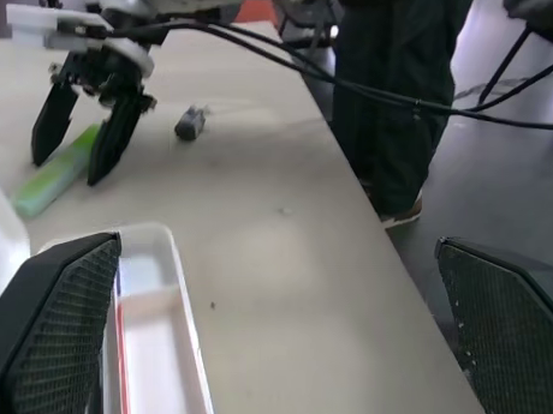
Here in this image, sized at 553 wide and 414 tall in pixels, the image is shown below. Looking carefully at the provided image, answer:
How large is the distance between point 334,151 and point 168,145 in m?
0.146

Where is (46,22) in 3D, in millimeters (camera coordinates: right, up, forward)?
(-158, 128, 319)

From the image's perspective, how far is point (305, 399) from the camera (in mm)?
235

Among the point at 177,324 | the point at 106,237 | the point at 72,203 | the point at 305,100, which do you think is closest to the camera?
the point at 106,237

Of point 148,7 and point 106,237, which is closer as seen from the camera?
point 106,237

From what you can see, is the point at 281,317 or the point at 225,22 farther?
the point at 225,22

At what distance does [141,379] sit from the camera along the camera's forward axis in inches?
9.24

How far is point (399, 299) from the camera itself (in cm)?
29.0

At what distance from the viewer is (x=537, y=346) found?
7.1 cm

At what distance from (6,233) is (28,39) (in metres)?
0.148

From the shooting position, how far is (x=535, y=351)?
7.2cm

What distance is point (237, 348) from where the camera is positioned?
256 mm

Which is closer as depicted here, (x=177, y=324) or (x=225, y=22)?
(x=177, y=324)

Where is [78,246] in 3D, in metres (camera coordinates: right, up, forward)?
(-0.037, -0.007, 0.087)

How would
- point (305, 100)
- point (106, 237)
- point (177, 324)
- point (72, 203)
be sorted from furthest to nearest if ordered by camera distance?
point (305, 100)
point (72, 203)
point (177, 324)
point (106, 237)

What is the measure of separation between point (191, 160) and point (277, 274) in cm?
15.0

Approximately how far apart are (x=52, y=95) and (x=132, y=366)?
249 mm

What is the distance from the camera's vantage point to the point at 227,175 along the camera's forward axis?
38.7 centimetres

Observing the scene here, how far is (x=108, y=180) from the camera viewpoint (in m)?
0.377

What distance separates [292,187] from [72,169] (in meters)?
0.174

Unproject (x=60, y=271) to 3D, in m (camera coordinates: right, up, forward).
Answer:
(-0.034, -0.010, 0.073)

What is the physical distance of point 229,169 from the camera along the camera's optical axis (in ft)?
1.290

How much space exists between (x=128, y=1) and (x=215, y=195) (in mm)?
155
